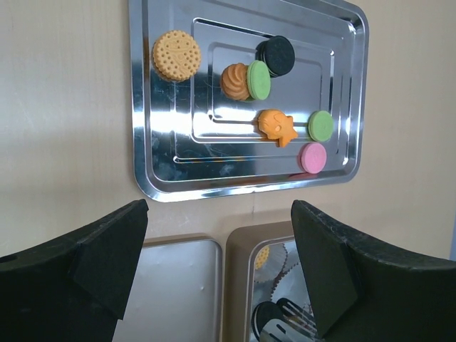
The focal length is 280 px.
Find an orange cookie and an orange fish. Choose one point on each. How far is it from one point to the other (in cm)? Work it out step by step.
Orange cookie: pixel (176, 53), depth: about 27.7 cm
Orange fish: pixel (274, 124), depth: about 34.2 cm
Offset across the image: about 12.4 cm
Depth offset = 34.2 - 27.7 = 6.5 cm
Straight-line distance = sqrt(offset across the image^2 + depth offset^2) = sqrt(12.4^2 + 6.5^2) = 14.0 cm
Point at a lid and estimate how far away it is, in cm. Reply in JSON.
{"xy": [173, 306], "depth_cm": 32.2}
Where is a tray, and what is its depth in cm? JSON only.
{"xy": [200, 146], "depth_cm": 31.6}
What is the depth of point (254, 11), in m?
0.329
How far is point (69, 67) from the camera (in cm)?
24.4
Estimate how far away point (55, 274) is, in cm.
7.2
